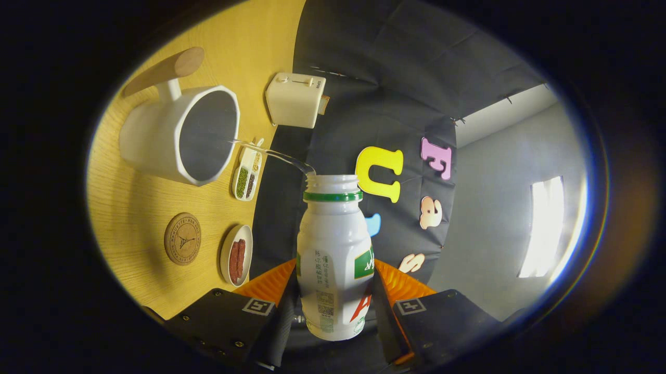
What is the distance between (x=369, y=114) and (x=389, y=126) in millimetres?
172

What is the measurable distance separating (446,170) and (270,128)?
51.90 inches

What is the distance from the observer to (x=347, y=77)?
3.128 ft

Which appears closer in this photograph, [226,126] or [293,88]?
[226,126]

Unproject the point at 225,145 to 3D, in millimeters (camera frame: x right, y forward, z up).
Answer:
(-111, 137, 55)

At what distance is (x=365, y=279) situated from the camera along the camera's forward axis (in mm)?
102

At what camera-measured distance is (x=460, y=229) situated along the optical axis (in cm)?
183.8

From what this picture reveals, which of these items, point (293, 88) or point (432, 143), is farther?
point (432, 143)

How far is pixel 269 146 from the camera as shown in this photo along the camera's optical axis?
0.745 m

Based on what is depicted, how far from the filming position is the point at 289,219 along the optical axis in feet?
2.641

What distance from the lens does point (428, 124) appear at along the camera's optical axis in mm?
1176

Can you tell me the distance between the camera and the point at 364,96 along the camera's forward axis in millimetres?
1014

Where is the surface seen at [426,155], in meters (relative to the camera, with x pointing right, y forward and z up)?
(0.674, 1.137, 0.335)

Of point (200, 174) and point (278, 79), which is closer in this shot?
point (200, 174)

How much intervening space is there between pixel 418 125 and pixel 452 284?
2124mm

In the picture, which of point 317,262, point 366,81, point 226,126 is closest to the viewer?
point 317,262

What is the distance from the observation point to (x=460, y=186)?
206.3 cm

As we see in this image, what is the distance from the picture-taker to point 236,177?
40.1 cm

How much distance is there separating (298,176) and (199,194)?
60.8 centimetres

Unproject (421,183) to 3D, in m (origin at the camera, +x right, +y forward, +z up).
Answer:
(0.590, 1.089, 0.085)

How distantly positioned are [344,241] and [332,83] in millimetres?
1244

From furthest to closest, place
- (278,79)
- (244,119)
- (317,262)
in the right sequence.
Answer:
(278,79) → (244,119) → (317,262)

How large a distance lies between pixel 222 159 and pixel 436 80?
56.05 inches
